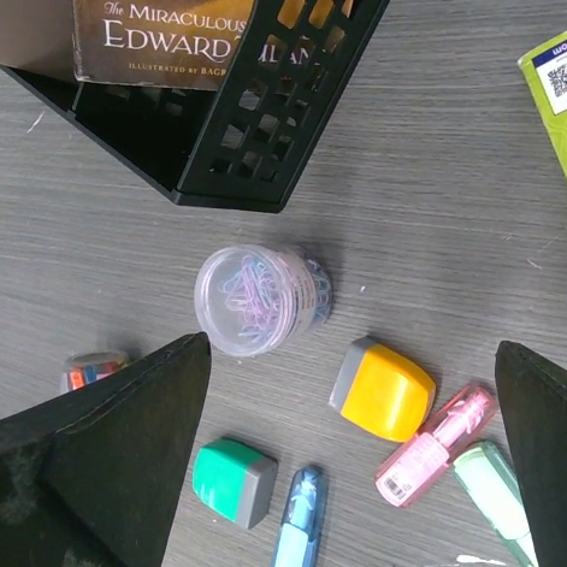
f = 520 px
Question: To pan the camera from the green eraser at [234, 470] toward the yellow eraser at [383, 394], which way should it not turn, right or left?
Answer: left

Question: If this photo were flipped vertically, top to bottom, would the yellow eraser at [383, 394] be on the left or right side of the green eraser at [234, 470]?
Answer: right

